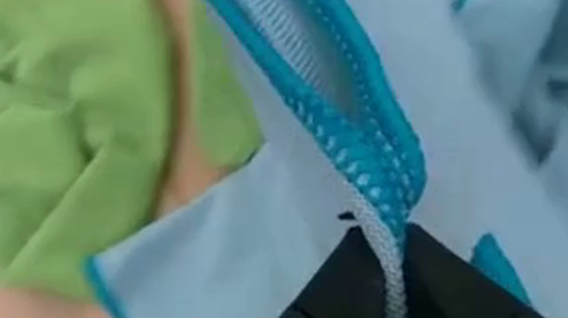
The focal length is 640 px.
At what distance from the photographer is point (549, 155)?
0.798 feet

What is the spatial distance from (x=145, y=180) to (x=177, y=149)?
0.02m

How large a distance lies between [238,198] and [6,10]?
0.18 meters

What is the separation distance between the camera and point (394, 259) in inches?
3.49

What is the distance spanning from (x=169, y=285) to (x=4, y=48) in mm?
164

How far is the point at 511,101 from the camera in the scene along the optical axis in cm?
24.8

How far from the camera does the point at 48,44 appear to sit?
0.35 metres

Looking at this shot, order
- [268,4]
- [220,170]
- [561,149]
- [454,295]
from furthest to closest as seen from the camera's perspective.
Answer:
[220,170], [561,149], [268,4], [454,295]

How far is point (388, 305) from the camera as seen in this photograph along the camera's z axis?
0.09 metres

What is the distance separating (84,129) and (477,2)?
21.0cm

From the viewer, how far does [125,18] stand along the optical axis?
1.149 feet

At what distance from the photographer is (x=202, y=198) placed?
32.3 cm

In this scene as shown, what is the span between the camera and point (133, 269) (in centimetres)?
33.2

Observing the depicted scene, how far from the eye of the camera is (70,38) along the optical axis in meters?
0.35

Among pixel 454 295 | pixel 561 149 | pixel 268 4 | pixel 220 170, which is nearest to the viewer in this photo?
pixel 454 295

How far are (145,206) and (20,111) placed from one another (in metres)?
0.08

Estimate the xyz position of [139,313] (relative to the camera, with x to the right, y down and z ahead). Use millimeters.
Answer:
(-72, 78, 330)

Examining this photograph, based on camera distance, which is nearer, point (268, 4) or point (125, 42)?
point (268, 4)

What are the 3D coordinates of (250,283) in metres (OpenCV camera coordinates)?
(-0.015, 0.059, 0.307)

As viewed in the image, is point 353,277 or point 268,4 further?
point 268,4

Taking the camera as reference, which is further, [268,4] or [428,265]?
[268,4]

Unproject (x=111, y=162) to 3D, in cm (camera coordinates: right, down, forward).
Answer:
(-9.0, 0.2, 34.1)
